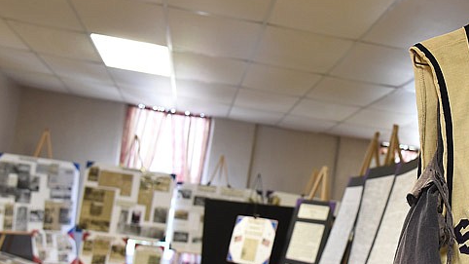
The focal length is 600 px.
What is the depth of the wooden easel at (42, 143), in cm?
646.9
